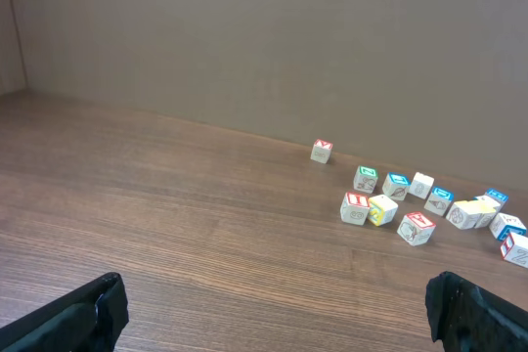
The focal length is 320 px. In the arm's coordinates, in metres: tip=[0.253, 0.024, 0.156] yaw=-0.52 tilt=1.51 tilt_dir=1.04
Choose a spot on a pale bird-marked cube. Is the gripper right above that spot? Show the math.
Pale bird-marked cube: at (519, 245)
Where the gripper would land: below the picture
Error right in the picture ~ 0.342 m
Error up in the picture ~ 0.244 m
Picture right, in the arm's axes = (cos(yaw), sin(yaw)) = (cos(-0.52), sin(-0.52)) = (0.868, -0.497)
Picture up, in the arm's axes = (-sin(yaw), cos(yaw)) = (0.497, 0.868)
Move = error right * picture right + error up * picture up = 0.342 * (0.868, -0.497) + 0.244 * (0.497, 0.868) = (0.418, 0.042) m
Goal = tip + move = (0.253, 0.024) + (0.418, 0.042) = (0.671, 0.066) m
Length of the move = sqrt(0.418**2 + 0.042**2) = 0.420 m
Lined up (within 0.02 m)? 0.420 >= 0.02, so no
